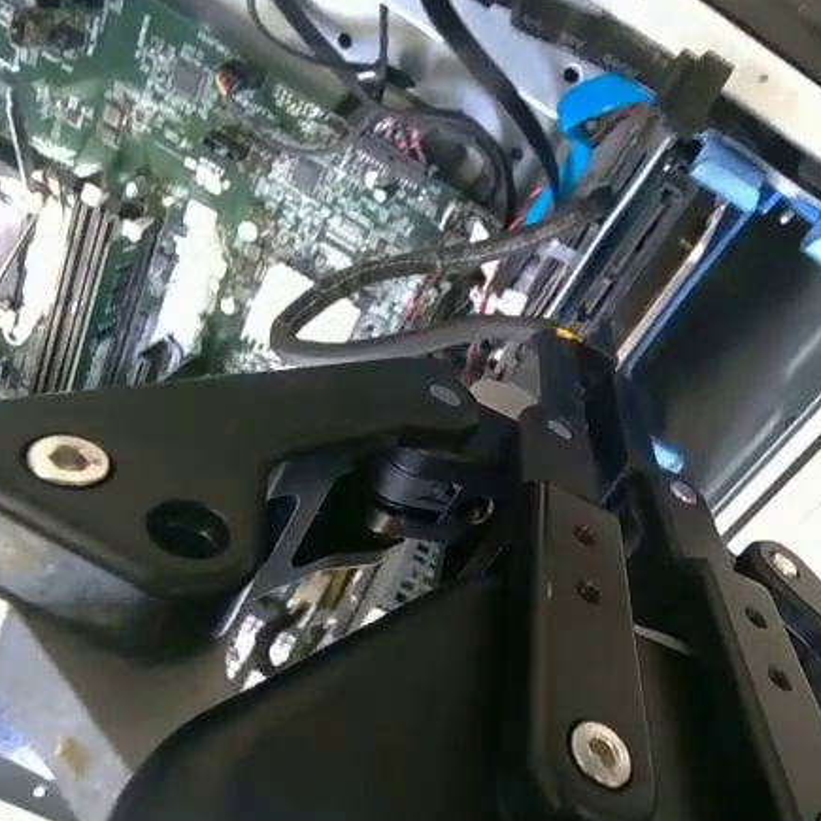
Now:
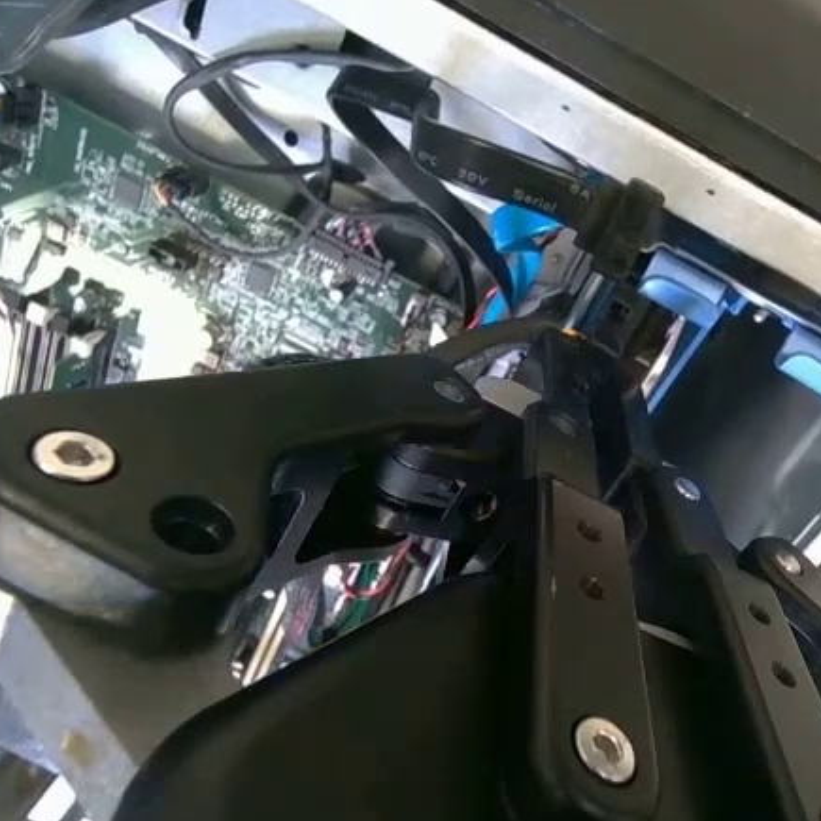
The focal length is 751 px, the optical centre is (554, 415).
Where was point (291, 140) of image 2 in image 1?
[345, 43]
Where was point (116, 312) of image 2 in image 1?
[164, 201]
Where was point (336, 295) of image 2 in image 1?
[380, 195]
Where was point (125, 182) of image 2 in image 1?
[183, 71]
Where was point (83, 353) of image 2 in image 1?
[134, 237]
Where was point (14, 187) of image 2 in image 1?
[74, 70]
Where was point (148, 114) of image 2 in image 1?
[208, 5]
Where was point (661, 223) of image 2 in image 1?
[716, 108]
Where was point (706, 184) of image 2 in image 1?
[761, 69]
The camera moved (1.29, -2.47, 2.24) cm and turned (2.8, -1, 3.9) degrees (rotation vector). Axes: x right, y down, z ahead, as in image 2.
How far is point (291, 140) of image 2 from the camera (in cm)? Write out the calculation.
In image 1: (345, 43)
Lens distortion: small
With the camera's turn undone = (345, 43) rotated by (-2.8, 1, -3.9) degrees = (341, 103)
Disparity in x = 341 - 291 = 50 px
Pixels from centre = 341 - 554 = -213 px
Depth = (focal length × move right - pixels from centre × move ahead) / disparity = (751 × 1.29 - (-213) × 2.24) / 50 = (968.79 - (-477.12)) / 50 = 1445.91 / 50 = 28.9 cm
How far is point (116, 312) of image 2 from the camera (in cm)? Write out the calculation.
In image 1: (164, 201)
Lens distortion: small
With the camera's turn undone = (164, 201) rotated by (-2.8, 1, -3.9) degrees = (173, 268)
Disparity in x = 173 - 116 = 57 px
Pixels from centre = 173 - 554 = -381 px
Depth = (focal length × move right - pixels from centre × move ahead) / disparity = (751 × 1.29 - (-381) × 2.24) / 57 = (968.79 - (-853.44)) / 57 = 1822.23 / 57 = 32.0 cm
